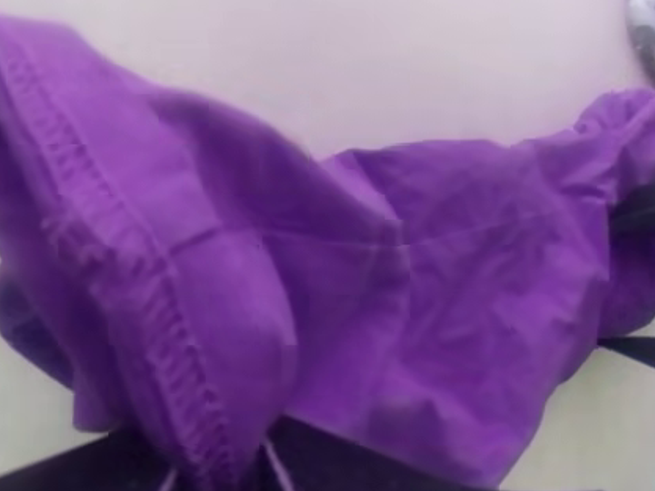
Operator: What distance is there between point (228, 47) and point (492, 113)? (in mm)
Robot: 173 mm
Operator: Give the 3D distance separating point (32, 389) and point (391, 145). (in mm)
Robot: 193 mm
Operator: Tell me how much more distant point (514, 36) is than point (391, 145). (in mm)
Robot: 84 mm
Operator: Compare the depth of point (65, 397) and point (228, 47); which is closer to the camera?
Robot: Point (65, 397)
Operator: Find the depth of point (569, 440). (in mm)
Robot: 346 mm
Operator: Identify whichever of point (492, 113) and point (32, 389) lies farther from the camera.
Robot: Point (492, 113)
